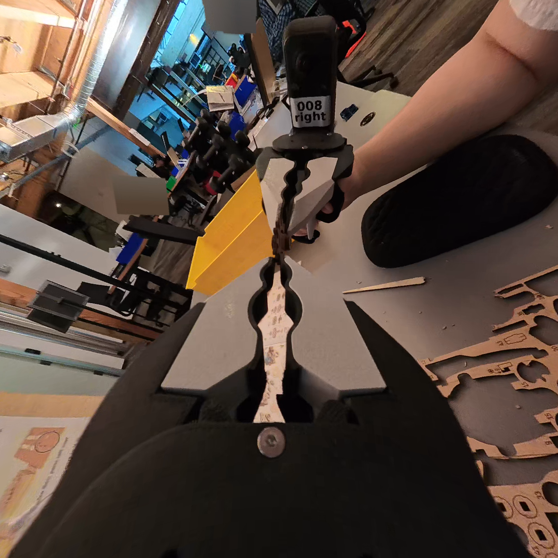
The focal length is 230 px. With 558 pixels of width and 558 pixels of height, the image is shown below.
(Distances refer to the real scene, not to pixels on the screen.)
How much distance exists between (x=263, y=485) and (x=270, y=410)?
316mm

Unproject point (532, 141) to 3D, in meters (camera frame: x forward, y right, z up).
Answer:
(0.244, 0.264, 0.143)

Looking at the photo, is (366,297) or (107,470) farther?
(366,297)

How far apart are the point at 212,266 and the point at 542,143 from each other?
19.48 inches

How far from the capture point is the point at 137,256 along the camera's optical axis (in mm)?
2143

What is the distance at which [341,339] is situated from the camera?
0.079 meters

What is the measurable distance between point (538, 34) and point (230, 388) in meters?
0.397

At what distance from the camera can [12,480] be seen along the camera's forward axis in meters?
0.262

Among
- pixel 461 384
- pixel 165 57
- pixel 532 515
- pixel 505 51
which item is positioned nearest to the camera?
pixel 532 515

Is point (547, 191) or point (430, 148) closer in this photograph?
point (547, 191)

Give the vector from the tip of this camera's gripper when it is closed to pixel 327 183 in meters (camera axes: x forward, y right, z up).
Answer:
(0.032, 0.039, 0.061)

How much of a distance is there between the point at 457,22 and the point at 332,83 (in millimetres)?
2449

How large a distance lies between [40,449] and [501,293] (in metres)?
0.528

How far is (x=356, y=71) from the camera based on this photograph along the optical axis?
246.6cm

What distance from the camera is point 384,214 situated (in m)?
0.321

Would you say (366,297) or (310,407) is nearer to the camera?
(310,407)

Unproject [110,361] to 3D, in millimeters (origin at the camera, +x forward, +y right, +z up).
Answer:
(3598, -2588, -1271)

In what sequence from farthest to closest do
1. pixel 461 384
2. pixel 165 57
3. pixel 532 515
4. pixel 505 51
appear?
1. pixel 165 57
2. pixel 505 51
3. pixel 461 384
4. pixel 532 515

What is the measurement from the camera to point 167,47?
4.787 m

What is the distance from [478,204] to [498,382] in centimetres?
16.8

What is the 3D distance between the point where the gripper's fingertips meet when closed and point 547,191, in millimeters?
250

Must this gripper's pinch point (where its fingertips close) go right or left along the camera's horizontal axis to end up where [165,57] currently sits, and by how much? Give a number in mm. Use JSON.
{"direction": "left", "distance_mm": 2361}

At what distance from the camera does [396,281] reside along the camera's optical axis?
28.4 centimetres

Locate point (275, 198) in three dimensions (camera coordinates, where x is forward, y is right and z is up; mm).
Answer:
(176, -3, 60)

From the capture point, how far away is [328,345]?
0.076 metres

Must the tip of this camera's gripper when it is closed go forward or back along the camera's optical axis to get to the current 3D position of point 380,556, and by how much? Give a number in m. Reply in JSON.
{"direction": "back", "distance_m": 0.116}

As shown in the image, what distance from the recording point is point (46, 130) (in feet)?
12.851
